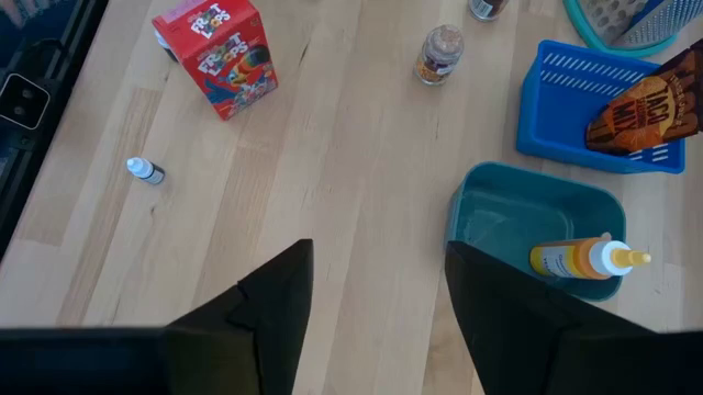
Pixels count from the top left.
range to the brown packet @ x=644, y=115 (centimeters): 33.8
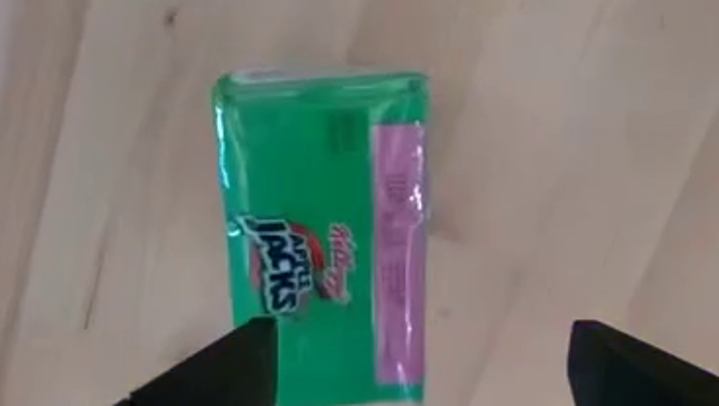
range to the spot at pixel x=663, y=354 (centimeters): 8.9
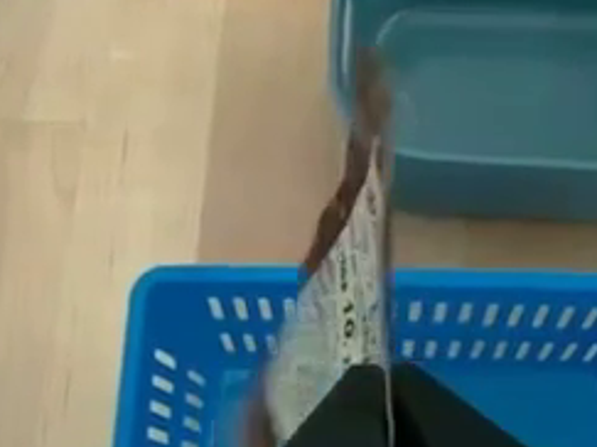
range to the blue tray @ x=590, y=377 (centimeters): 24.9
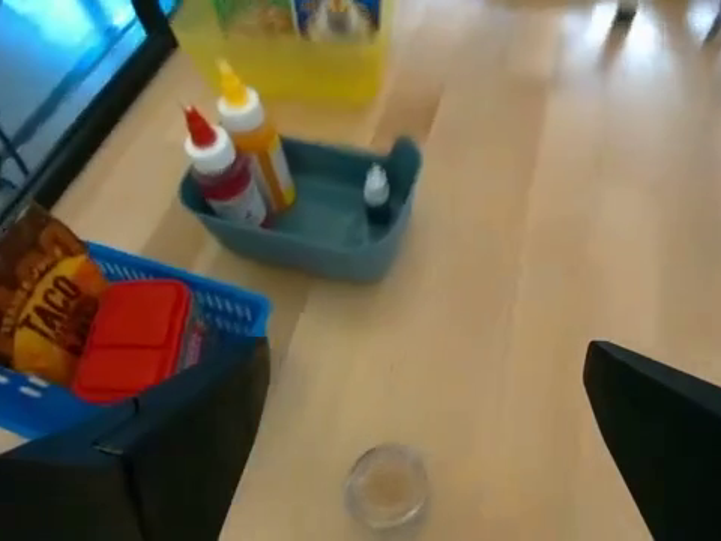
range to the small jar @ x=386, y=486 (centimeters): 27.7
